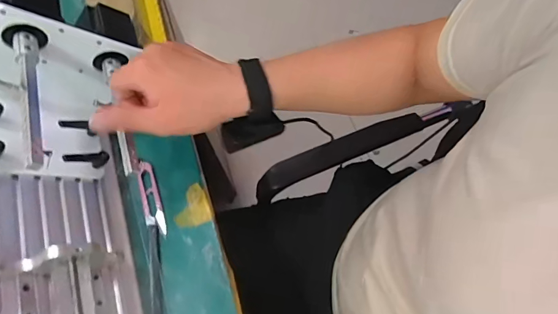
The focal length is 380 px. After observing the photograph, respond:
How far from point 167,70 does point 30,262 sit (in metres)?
0.205

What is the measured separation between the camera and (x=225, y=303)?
41.8 cm

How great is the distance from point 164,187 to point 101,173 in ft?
0.238

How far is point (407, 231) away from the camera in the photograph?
1.289 ft

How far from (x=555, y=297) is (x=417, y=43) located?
285mm

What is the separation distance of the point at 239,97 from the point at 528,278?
0.274 metres

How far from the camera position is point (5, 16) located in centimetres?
34.0

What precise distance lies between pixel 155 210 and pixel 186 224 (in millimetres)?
44

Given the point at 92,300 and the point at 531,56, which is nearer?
the point at 531,56

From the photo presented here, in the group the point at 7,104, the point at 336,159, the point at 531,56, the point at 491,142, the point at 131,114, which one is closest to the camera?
the point at 531,56

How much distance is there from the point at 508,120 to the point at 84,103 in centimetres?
44.5

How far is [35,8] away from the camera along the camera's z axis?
0.353 m

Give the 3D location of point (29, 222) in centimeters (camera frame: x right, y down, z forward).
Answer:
(-23.5, 6.2, 36.1)

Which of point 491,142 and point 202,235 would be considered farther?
point 202,235

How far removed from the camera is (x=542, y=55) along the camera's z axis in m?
0.244

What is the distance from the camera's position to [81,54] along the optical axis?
40.1 centimetres

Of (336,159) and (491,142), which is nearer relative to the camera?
(491,142)

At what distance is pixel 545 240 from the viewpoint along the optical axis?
0.721ft

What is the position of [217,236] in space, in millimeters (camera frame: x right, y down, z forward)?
(-72, 92, 446)

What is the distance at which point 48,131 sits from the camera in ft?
1.368

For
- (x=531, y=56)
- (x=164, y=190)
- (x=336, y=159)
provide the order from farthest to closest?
(x=336, y=159), (x=164, y=190), (x=531, y=56)

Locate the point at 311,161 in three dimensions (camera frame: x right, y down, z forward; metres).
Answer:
(0.050, 0.007, 0.601)

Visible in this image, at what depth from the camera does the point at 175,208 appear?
0.461 meters
